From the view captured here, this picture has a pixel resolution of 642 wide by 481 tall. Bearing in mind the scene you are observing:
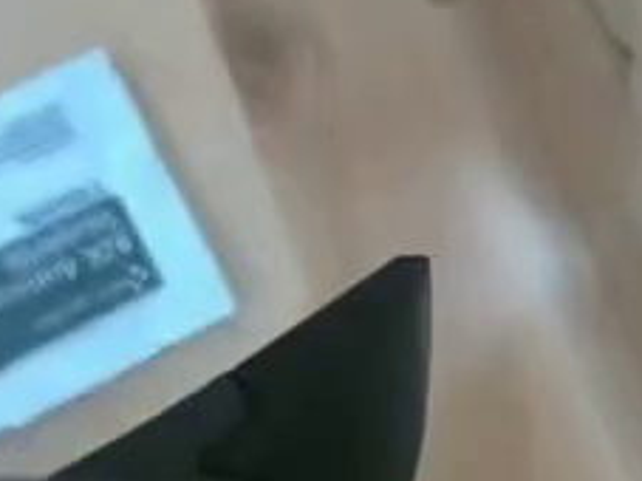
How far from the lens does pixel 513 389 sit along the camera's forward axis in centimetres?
17.8

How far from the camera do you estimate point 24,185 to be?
18.4 cm

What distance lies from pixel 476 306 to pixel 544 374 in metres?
0.019

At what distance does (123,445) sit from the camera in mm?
69

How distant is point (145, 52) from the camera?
0.188m

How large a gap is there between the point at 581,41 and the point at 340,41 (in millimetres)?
51

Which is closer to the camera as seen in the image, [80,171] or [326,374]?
[326,374]

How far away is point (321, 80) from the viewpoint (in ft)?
0.612

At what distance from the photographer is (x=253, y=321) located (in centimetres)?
18.1

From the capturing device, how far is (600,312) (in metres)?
0.179

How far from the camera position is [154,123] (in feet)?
0.611

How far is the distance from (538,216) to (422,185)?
2.4 cm

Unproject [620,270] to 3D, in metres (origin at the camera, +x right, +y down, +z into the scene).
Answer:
(0.060, 0.007, 0.180)

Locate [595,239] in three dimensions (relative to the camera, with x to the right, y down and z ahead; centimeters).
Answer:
(5.5, 0.0, 18.1)

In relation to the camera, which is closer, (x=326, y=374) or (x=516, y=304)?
(x=326, y=374)

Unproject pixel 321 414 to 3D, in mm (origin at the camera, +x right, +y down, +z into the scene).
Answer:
(0, 13, 71)

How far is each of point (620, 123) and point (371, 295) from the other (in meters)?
0.109

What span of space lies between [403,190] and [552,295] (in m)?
0.036

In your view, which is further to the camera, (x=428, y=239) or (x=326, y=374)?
(x=428, y=239)

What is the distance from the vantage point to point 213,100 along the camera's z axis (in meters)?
0.186

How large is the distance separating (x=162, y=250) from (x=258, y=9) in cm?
5.1
